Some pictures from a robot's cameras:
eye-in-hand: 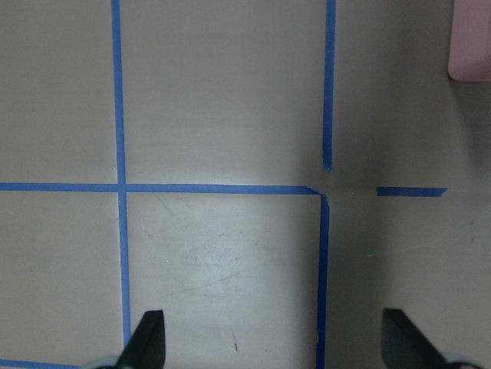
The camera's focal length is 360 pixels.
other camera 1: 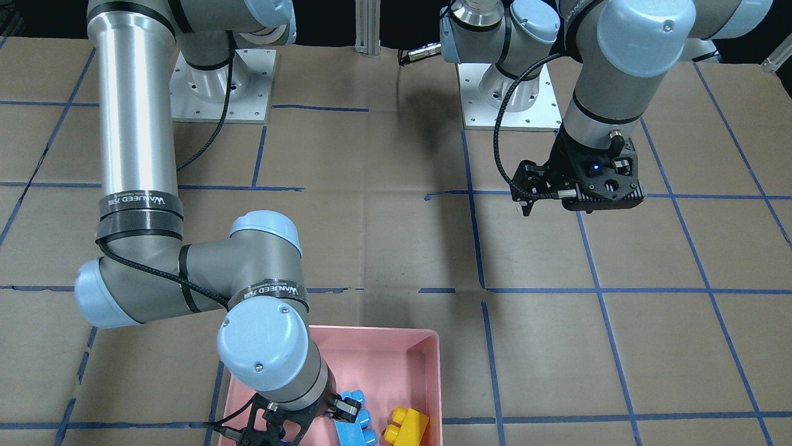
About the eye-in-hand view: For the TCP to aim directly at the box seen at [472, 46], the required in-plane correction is 19.0 centimeters right and 16.5 centimeters up.
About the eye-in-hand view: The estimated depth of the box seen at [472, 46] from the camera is 32.2 centimeters.
